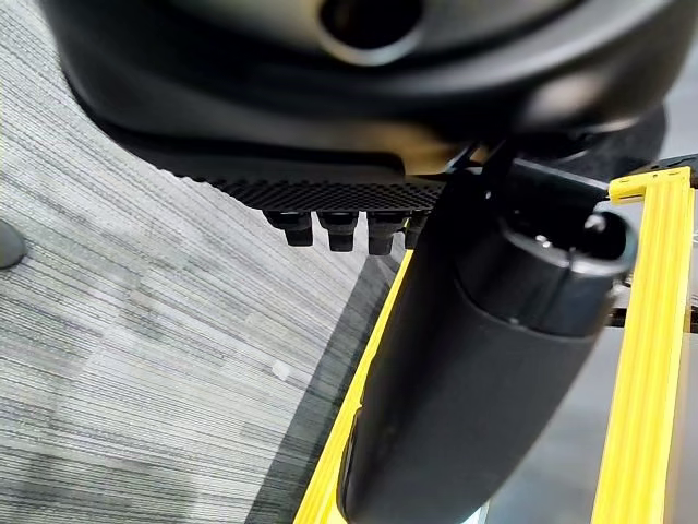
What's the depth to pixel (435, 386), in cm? 6.7 centimeters.
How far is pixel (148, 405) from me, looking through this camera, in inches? 21.1 inches.
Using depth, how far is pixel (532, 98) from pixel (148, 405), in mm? 661 millimeters.
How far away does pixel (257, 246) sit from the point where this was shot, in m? 0.663 meters.
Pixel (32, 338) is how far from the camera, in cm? 44.6 centimeters.
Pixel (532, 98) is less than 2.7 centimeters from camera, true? No.
